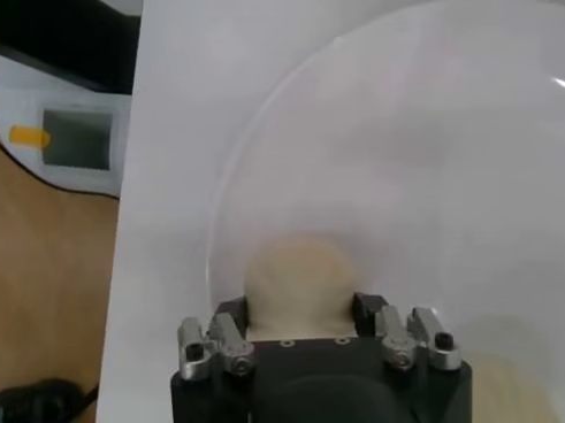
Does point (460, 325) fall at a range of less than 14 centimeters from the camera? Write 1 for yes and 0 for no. 0
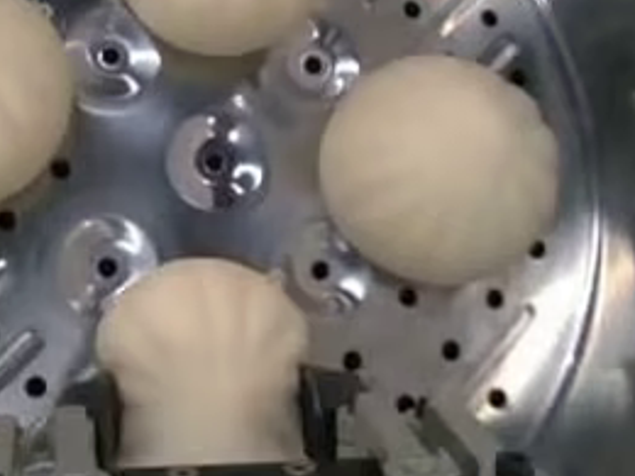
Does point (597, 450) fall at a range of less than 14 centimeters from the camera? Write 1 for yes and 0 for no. 0
